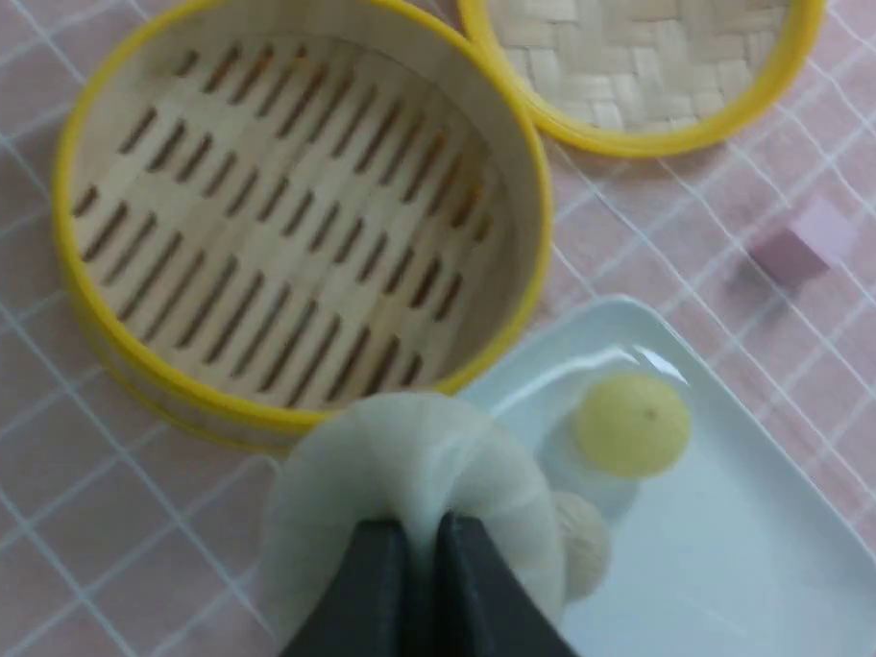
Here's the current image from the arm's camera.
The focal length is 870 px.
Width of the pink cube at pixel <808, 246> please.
~3.3 centimeters.
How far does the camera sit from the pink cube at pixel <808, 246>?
~47.8 centimeters.
